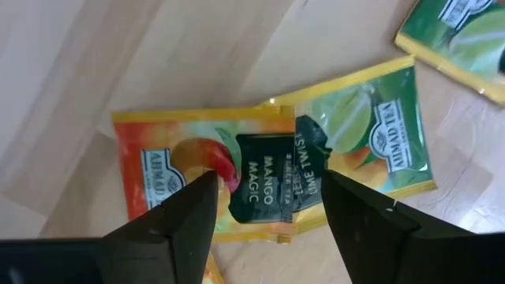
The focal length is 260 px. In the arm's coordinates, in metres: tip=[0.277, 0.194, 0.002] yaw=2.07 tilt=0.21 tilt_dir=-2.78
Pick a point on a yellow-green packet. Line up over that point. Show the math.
Yellow-green packet: pixel (360, 135)
Where the gripper would land: (274, 180)
Gap right in the image ≈ 0.038 m
Gap up in the image ≈ 0.020 m
Image right, in the arm's axes = (cos(yaw), sin(yaw)) = (cos(2.07), sin(2.07)) = (-0.479, 0.878)
Image up, in the arm's axes = (-sin(yaw), cos(yaw)) = (-0.878, -0.479)
Move = gap right × image right + gap up × image up = 0.038 × (-0.479, 0.878) + 0.020 × (-0.878, -0.479) = (-0.036, 0.024) m
Target = tip + move = (0.277, 0.194) + (-0.036, 0.024) = (0.241, 0.218) m
Length of the move = √((-0.036)² + 0.024²) = 0.043 m
Lined up already (within 0.02 m)? 0.043 ≥ 0.02, so no
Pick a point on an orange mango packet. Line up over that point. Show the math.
Orange mango packet: pixel (233, 141)
Where the gripper would land: (274, 180)
Gap right in the image ≈ -0.018 m
Gap up in the image ≈ 0.018 m
Image right, in the arm's axes = (cos(yaw), sin(yaw)) = (cos(2.07), sin(2.07)) = (-0.479, 0.878)
Image up, in the arm's axes = (-sin(yaw), cos(yaw)) = (-0.878, -0.479)
Move = gap right × image right + gap up × image up = -0.018 × (-0.479, 0.878) + 0.018 × (-0.878, -0.479) = (-0.007, -0.024) m
Target = tip + move = (0.277, 0.194) + (-0.007, -0.024) = (0.270, 0.170) m
Length of the move = √((-0.007)² + (-0.024)²) = 0.025 m
Lined up already (within 0.02 m)? 0.025 ≥ 0.02, so no
